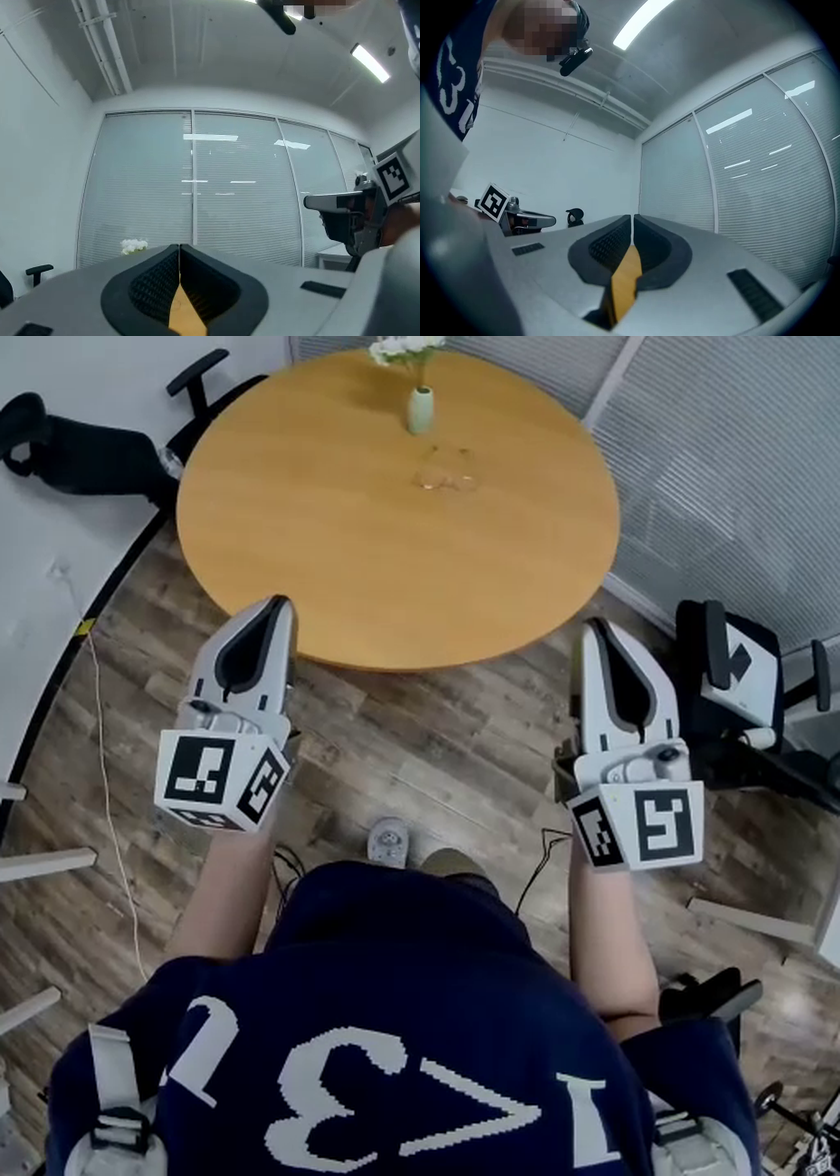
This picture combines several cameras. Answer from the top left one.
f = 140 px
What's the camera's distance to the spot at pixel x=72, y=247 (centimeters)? 73.2
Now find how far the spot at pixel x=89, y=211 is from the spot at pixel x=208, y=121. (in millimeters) 1583
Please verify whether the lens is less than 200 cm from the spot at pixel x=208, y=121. Yes.
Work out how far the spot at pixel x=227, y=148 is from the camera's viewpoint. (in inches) 57.7
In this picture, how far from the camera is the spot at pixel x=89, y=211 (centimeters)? 92.1
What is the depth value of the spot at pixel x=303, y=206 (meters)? 1.385
